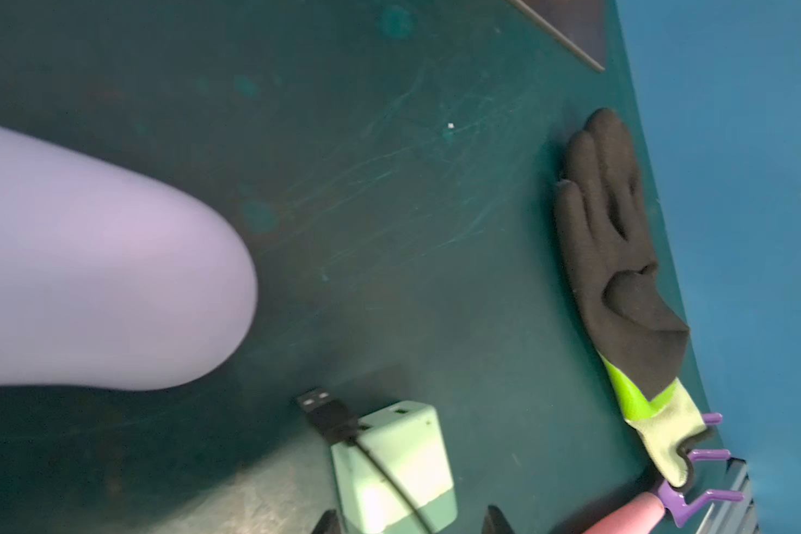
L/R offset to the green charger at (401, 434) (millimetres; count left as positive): 4
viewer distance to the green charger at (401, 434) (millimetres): 141
